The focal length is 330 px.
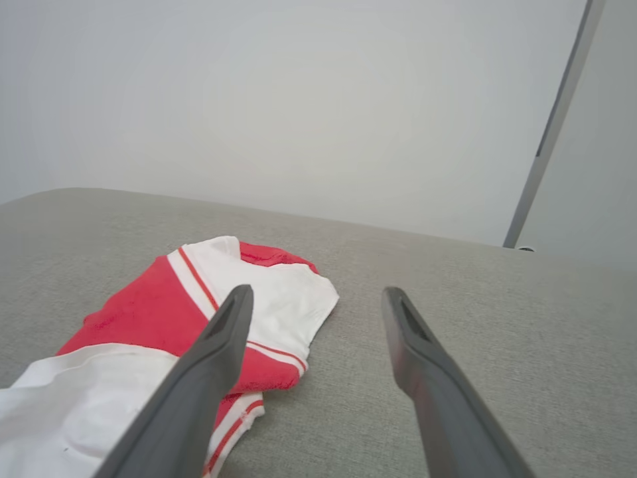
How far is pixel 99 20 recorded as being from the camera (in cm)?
63.2

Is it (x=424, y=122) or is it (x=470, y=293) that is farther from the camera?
(x=424, y=122)

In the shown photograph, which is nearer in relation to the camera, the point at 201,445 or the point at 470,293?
the point at 201,445

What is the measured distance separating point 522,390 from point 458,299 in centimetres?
9.7

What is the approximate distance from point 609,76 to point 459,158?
250 millimetres

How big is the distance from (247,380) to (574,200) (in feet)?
2.259

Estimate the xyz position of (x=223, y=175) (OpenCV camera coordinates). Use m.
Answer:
(-0.212, -0.140, 0.725)

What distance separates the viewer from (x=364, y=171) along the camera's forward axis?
0.636 metres

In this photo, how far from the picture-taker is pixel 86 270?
0.333 meters

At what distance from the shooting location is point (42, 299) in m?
0.296

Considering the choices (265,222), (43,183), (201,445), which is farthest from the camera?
(43,183)

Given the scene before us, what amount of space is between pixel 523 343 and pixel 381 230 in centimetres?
21.8

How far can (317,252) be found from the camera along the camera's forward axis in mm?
380

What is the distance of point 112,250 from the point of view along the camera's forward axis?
369mm

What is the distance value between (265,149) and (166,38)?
0.279m

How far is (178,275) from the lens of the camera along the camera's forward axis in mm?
240

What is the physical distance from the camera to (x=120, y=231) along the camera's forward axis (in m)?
0.414

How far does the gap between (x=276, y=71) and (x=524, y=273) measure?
51.3 cm

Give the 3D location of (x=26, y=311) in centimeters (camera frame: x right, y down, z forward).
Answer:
(-26.3, 6.6, 28.3)

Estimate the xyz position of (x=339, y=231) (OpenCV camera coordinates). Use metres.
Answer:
(0.028, -0.009, 0.436)

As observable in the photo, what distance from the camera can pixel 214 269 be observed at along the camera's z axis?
253mm

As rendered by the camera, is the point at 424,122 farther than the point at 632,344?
Yes

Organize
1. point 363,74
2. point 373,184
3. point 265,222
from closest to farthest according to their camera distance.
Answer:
point 265,222
point 363,74
point 373,184
